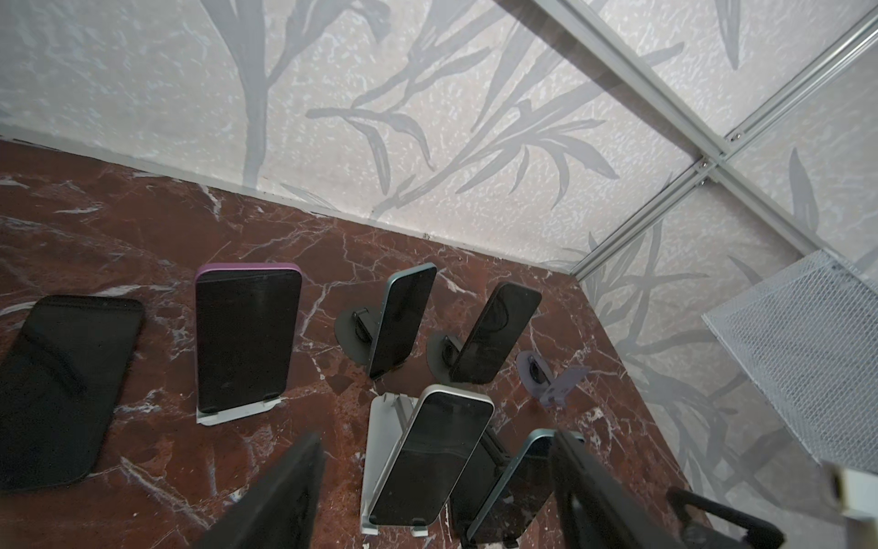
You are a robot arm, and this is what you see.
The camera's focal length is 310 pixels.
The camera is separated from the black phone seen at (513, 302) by 37.4 cm.
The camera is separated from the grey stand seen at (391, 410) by 36.3 cm.
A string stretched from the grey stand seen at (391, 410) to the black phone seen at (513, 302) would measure 18.9 cm.
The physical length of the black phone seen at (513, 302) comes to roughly 14.5 cm.
